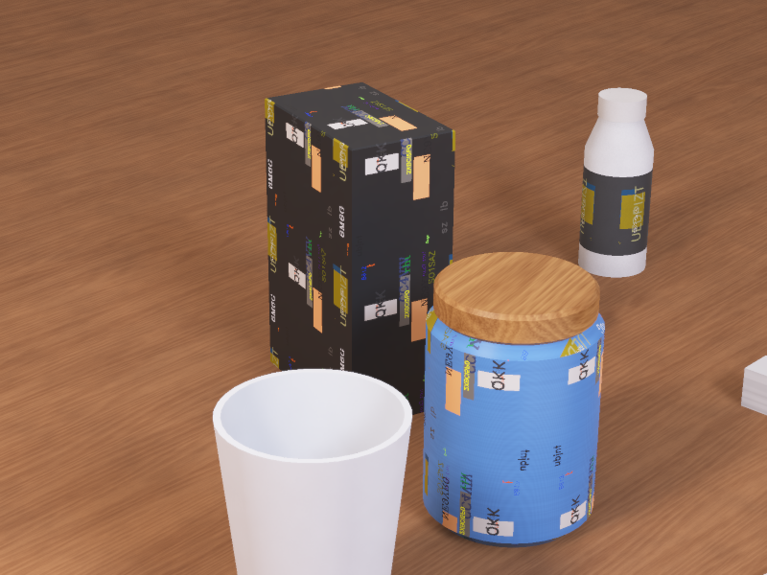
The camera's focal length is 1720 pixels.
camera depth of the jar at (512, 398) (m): 0.770
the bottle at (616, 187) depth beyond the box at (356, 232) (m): 0.210
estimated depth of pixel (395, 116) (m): 0.894
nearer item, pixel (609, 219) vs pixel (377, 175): pixel (377, 175)
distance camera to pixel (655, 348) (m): 1.006
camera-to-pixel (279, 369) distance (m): 0.978
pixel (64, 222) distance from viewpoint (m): 1.180
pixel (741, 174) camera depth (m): 1.277
